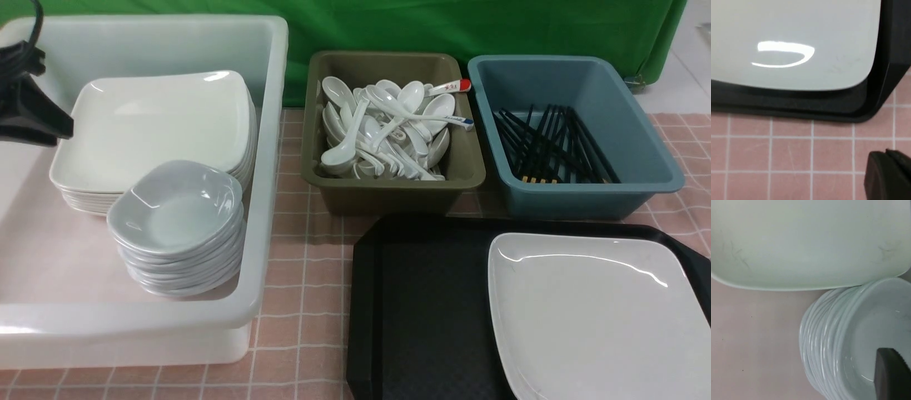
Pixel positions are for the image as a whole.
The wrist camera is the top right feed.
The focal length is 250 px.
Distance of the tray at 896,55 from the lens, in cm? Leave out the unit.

27.8

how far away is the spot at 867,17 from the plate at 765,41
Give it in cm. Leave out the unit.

12.0

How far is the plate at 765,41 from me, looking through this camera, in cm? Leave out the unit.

28.5

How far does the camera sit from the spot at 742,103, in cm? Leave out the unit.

28.1

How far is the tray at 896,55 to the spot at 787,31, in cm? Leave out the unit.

12.2

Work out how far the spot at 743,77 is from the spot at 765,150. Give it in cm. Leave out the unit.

8.6

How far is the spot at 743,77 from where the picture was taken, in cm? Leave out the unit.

26.8

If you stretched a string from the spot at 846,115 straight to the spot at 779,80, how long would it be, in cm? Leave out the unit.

8.8

